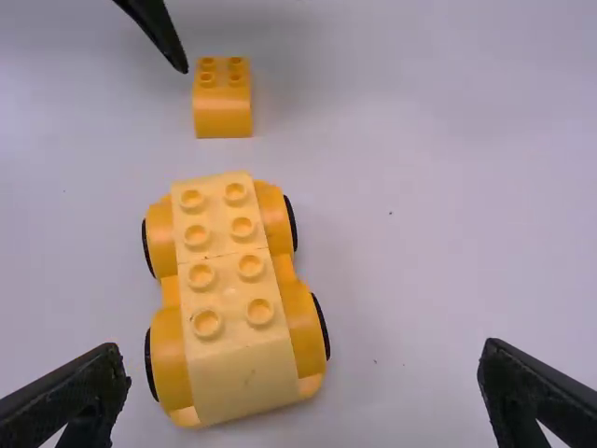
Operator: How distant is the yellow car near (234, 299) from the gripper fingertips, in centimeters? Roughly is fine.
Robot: My estimate: 3 cm.
